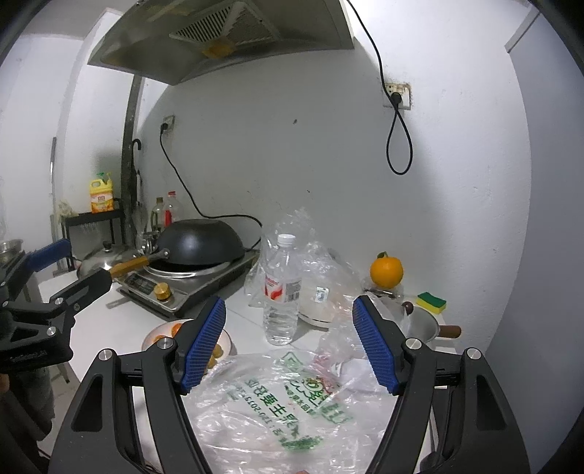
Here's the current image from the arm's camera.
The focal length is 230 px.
[request] Give me the range from the camera to pixel <241, 75>. In inches, please. Number only.
[reply] 28.0
[request] How much extra distance from the camera does pixel <266, 46> have compared with pixel <238, 320> in inches? Number only.
[reply] 4.2
[request] Do you think pixel <375, 63> or pixel <120, 335> is closer to the camera?
[reply] pixel <120, 335>
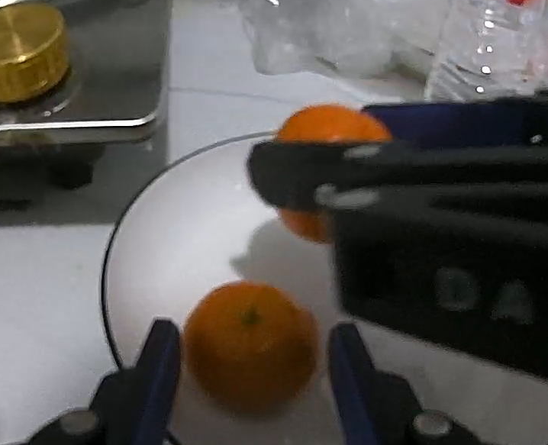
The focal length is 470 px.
[request] Give me the range from the camera to pixel <461, 414>. In inches, please. Number only.
[reply] 5.6
[request] Do you think pixel <240, 233> or pixel <213, 117> is closer to the camera?
[reply] pixel <240, 233>
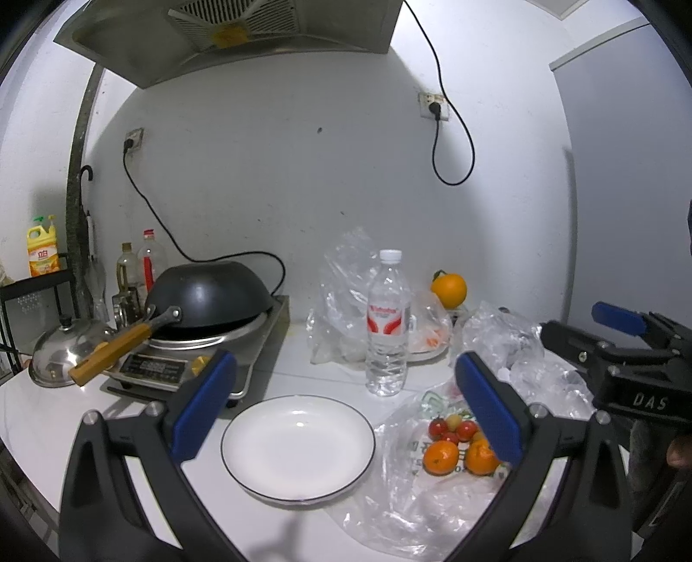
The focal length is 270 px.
[request] Give me the range from the camera to pixel <377, 92>. In inches, please. Number only.
[reply] 24.6
[request] Do you think pixel <309, 391> or pixel <552, 370> is closer to the camera?
[reply] pixel <552, 370>
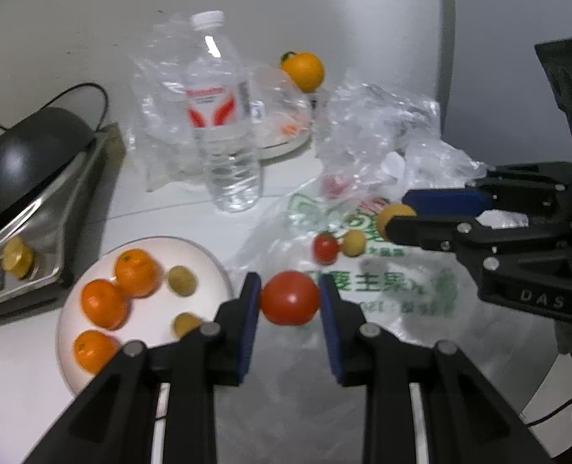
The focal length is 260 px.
[request] Give me the range from the camera to pixel <213, 307>. In inches, please. Number only.
[reply] 7.9
[request] Do you think pixel <397, 262> or pixel <219, 288> is closer to the camera?
[reply] pixel <219, 288>
